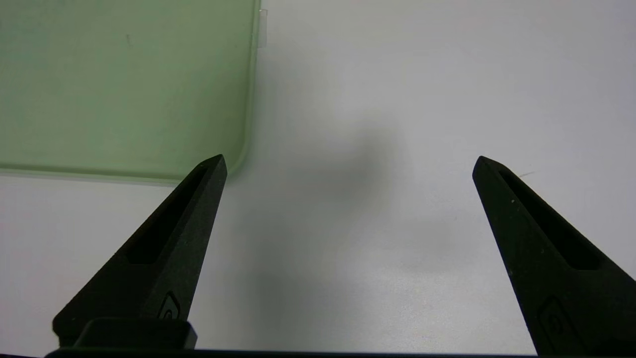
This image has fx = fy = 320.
1. depth of the surface at (x=139, y=46)
Answer in cm.
25.6 centimetres
2. Quick one: how much further out is the surface at (x=17, y=103) than the surface at (x=465, y=338) (cm)?
3.4 centimetres
3. What's the camera depth reading for the surface at (x=474, y=87) (cm)?
23.6 centimetres
4. So how far away from us is the surface at (x=483, y=214) in this picture (cm)?
23.0 centimetres
5. Looking at this photo, what's the depth of the surface at (x=123, y=218) (cm)?
25.0 centimetres
6. What depth would a depth sensor at the camera report for the surface at (x=482, y=55) (cm)?
23.7 centimetres
7. I want to know how far the surface at (x=483, y=214) is from the surface at (x=474, y=87). Answer in cm.
9.2 centimetres
